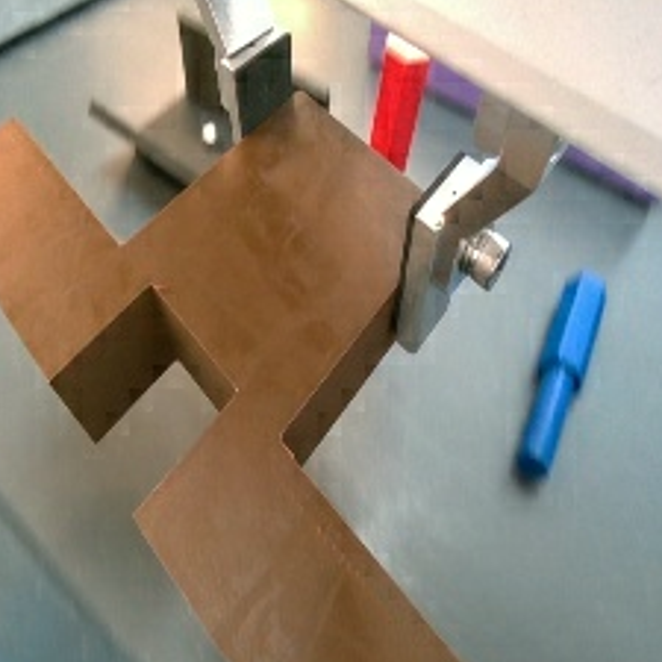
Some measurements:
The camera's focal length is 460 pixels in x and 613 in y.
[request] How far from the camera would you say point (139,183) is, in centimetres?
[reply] About 29.7 centimetres.
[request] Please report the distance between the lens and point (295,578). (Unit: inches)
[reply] I'd say 3.7 inches.
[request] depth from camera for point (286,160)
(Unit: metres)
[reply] About 0.146 metres from the camera.
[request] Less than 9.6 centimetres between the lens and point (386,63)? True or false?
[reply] False
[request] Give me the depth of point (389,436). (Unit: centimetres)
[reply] Close to 22.7 centimetres.
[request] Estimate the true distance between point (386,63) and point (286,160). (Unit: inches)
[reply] Close to 3.4 inches.
